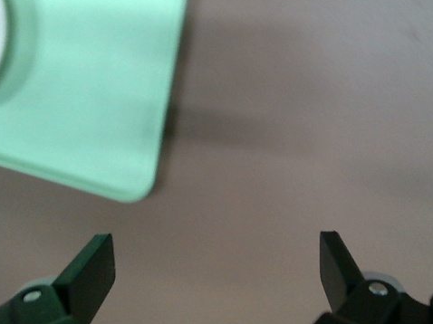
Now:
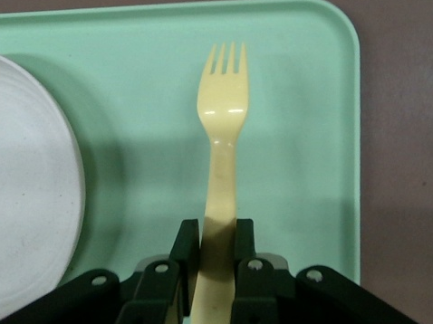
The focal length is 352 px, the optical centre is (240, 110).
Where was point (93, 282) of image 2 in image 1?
on the gripper
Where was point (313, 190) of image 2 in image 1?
[151, 60]
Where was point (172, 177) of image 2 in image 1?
[67, 34]
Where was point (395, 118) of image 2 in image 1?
[209, 25]
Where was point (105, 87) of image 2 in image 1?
out of view
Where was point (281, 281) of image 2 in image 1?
on the gripper
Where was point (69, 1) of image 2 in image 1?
out of view
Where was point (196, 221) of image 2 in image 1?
on the gripper
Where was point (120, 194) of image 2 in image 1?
[33, 38]
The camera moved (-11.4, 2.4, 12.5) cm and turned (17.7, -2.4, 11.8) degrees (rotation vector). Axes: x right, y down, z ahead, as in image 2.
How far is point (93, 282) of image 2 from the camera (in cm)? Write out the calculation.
Match in image 1: it moves with the camera, so can't triangulate
Depth by eye: about 10.7 cm
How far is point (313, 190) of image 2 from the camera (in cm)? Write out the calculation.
Match in image 1: (151, 60)
Lens distortion: small
Without the rotation = (151, 60) rotated by (-17.7, 2.4, -11.8) degrees = (169, 187)
Disparity in x = 169 - 313 = -144 px
Pixels from centre = 169 - 240 = -71 px
Depth = (focal length * move right - pixels from centre * move ahead) / disparity = (352 * (-11.4) - (-71) * 12.5) / (-144) = (-4012.8 - (-887.5)) / (-144) = -3125.3 / (-144) = 21.7 cm
